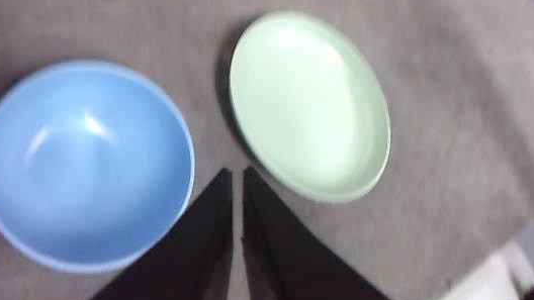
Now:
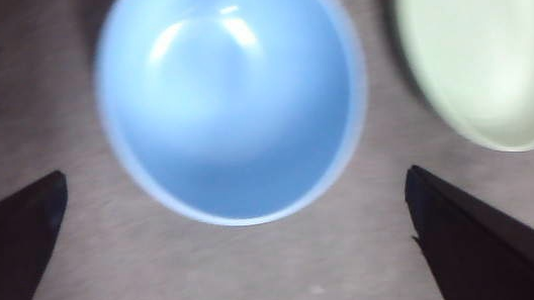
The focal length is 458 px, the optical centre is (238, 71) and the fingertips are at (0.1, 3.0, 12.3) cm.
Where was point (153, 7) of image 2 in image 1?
[23, 119]
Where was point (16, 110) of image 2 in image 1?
out of view
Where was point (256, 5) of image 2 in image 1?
[110, 109]
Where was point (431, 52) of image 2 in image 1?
[265, 134]
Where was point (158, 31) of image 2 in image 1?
[30, 138]
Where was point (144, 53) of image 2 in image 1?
[18, 155]
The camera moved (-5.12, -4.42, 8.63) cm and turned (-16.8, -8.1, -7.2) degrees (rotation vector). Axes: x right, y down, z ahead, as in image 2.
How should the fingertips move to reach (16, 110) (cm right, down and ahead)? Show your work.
In image 1: out of view, so can't triangulate
Depth ~ 22.9 cm
Right of the camera = (x - centre x) * depth / focal length = (16 - 238) * 22.9 / 458 = -11.1 cm
Down from the camera = (y - centre y) * depth / focal length = (110 - 71) * 22.9 / 458 = 1.9 cm
Offset = (right, down, depth) - fingertips = (-11.1, 1.9, 22.9) - (0.1, 3.0, 12.3) = (-11.2, -1.1, 10.6) cm
Between the fingers? no
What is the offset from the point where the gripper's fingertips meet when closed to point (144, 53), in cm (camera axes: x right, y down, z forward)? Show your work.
In image 1: (18, 155)
Lens distortion: small
Corrected for the turn = (18, 155) rotated by (16.8, 8.1, 7.2) degrees = (94, -4)
Disparity in y = -4 - 53 = -57 px
Pixels from centre = -4 - 71 = -75 px
Depth = (focal length * move down - pixels from centre * move ahead) / disparity = (458 * (-4.42) - (-75) * 8.63) / (-57) = (-2024.36 - (-647.25)) / (-57) = -1377.11 / (-57) = 24.2 cm
Right of the camera = (x - centre x) * depth / focal length = (144 - 238) * 24.2 / 458 = -5.0 cm
Down from the camera = (y - centre y) * depth / focal length = (53 - 71) * 24.2 / 458 = -1.0 cm
Offset = (right, down, depth) - fingertips = (-5.0, -1.0, 24.2) - (0.1, 3.0, 12.3) = (-5.1, -4.0, 11.9) cm
Between the fingers? no
